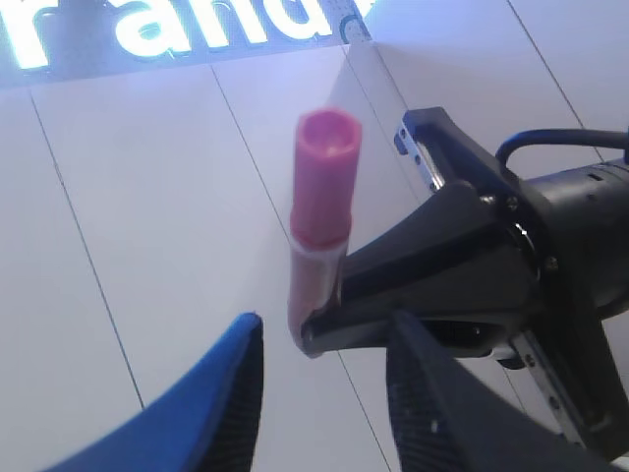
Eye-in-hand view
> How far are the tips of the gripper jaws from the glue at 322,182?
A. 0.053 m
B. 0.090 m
A
